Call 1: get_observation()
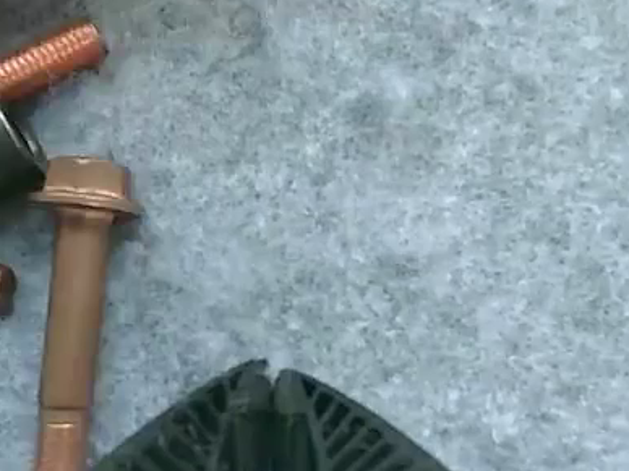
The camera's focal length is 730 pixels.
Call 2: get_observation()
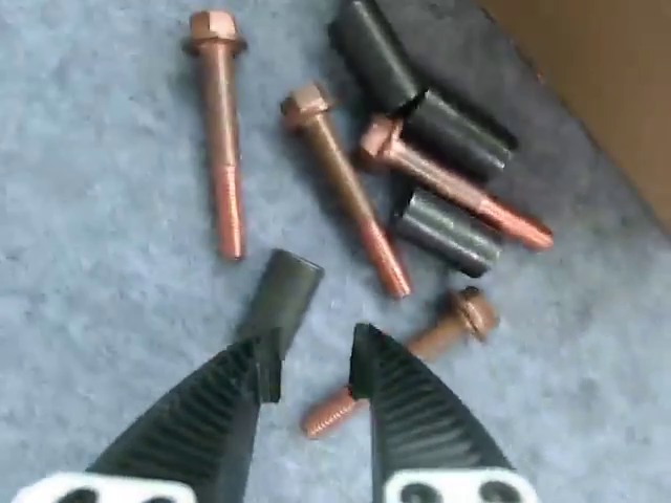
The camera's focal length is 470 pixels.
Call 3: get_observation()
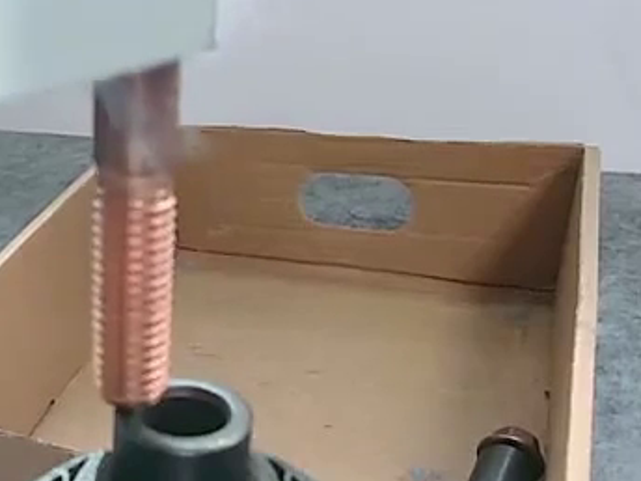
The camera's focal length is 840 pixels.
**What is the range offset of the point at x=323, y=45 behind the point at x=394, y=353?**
Approx. 0.134 meters

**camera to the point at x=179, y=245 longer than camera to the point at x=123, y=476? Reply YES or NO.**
YES

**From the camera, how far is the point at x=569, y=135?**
Approx. 0.455 meters

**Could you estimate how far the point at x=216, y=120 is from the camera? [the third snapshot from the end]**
Approx. 0.151 meters

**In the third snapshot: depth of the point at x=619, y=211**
Approx. 0.429 meters

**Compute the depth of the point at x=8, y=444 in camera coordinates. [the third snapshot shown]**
Approx. 0.216 meters

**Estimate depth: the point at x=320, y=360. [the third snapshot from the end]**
Approx. 0.140 meters

